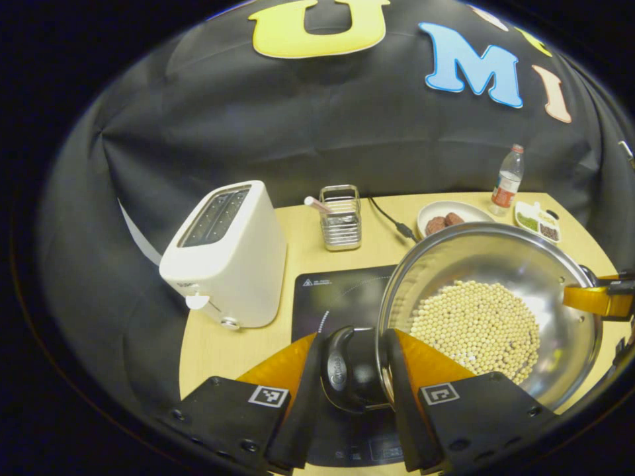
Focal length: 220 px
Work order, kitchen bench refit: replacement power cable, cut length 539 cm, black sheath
(1) is the induction cooktop at column 338, row 297 more distant from the lens than pixel column 387, row 197
Solution: no
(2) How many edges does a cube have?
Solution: 12
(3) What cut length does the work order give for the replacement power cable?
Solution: 539 cm
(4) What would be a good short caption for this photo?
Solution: Robot grippers handling a pan on a tabletop
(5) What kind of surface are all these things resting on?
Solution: A light wood-coloured table
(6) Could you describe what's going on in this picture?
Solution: Grippers with orange fingers are at work over a light wooden table, one of them at the handle of a shiny metal pan holding many small, pale yellow round pieces. A white toaster, a black cooktop, a metal rack, small dishes of food and a bottle are also on the table. Behind it hangs a black cloth with large colourful letters.
